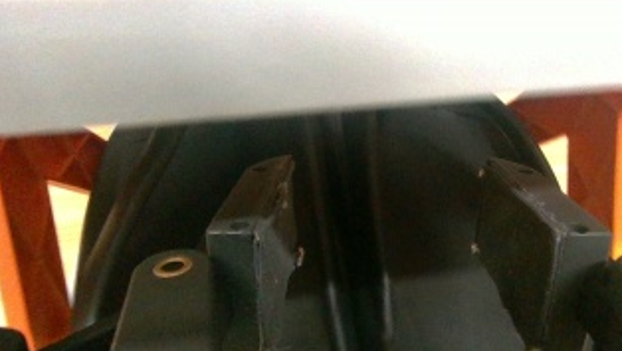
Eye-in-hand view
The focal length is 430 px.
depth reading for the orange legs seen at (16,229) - 0.15 meters
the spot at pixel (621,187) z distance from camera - 0.18 meters
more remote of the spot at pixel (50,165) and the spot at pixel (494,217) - the spot at pixel (50,165)
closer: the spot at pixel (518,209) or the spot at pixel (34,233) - the spot at pixel (518,209)
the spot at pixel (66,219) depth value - 0.24 meters
